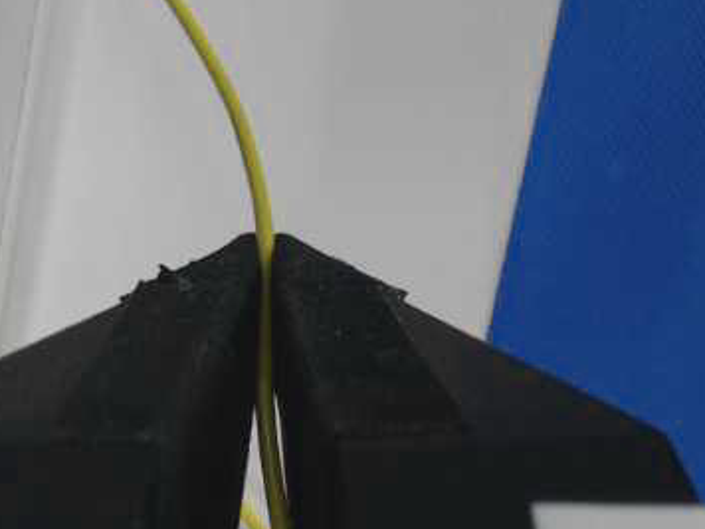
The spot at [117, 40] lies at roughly 0.213 m from the camera.
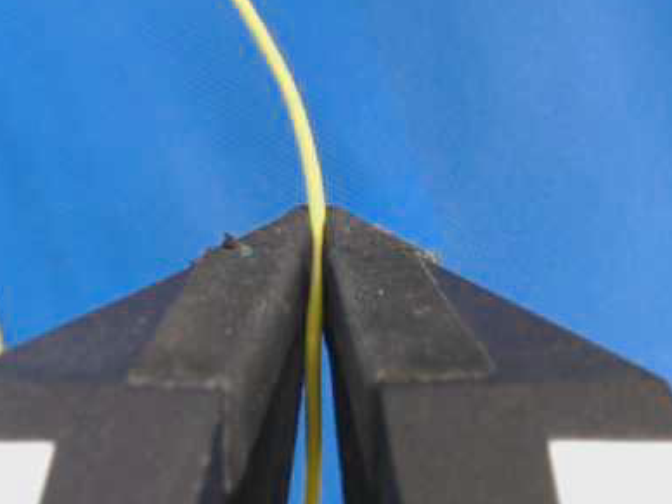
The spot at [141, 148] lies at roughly 0.234 m from the camera.
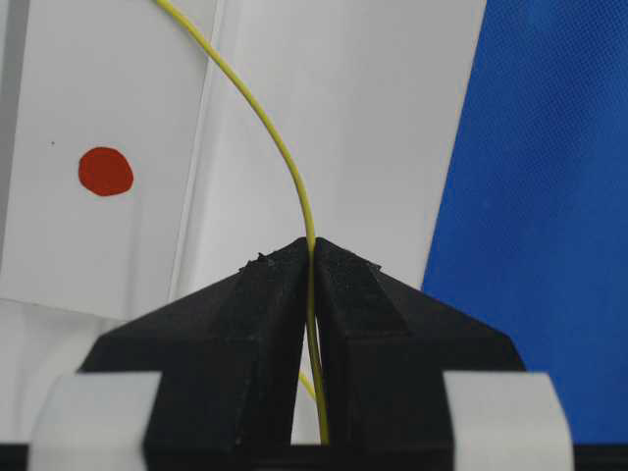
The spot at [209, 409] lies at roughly 0.066 m from the camera.
